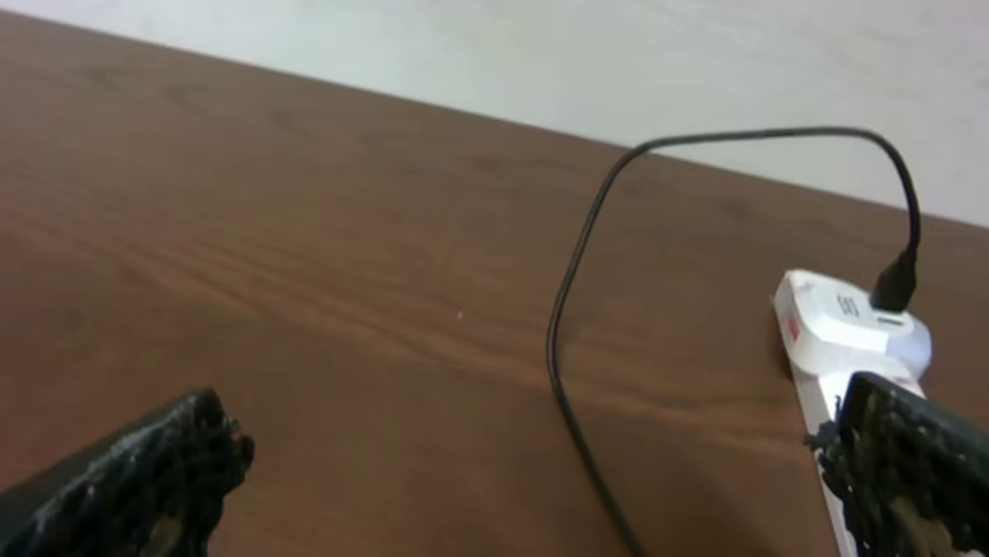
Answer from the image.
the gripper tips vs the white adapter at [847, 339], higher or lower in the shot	lower
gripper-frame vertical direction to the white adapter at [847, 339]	down
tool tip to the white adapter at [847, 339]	28.5 centimetres
